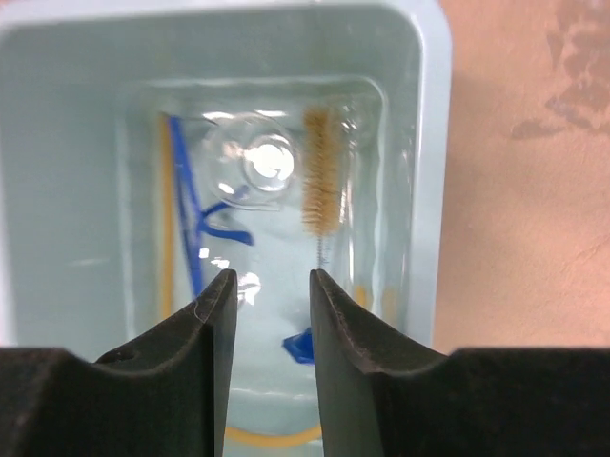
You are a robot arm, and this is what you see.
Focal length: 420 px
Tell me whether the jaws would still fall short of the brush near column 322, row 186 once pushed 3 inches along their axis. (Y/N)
Y.
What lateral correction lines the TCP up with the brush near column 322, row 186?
Right 1.2 inches.
